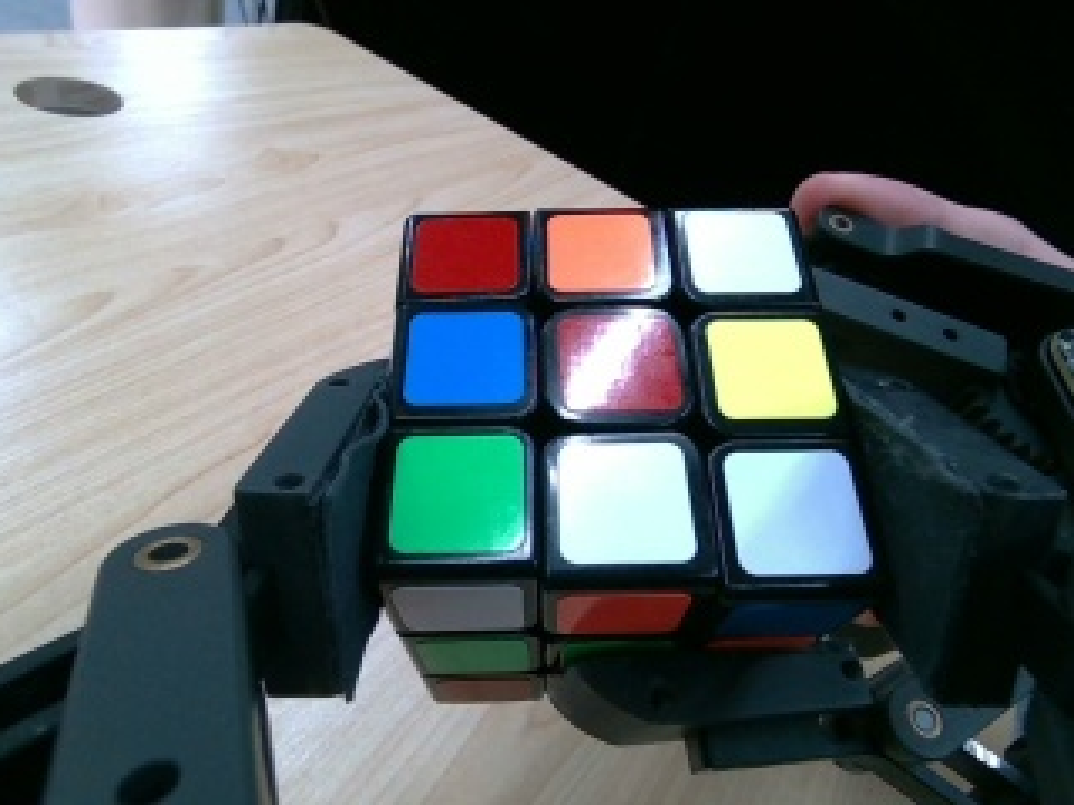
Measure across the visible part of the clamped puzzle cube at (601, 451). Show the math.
Real span ≈ 5.5 cm
Edge pixels: (383, 460), (852, 442)
Apparent span = sqrt((852 - 383)^2 + (460 - 442)^2) = 469 px
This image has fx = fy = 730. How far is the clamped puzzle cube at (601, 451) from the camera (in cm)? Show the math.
Depth = focal length * real span / apparent span = 730 * 5.5 / 469 = 8.6 cm
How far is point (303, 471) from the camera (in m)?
0.074
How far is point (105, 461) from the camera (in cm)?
22.3
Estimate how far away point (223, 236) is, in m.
0.331
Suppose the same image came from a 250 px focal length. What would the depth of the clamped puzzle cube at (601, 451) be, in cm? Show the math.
Depth = focal length * real span / apparent span = 250 * 5.5 / 469 = 2.9 cm
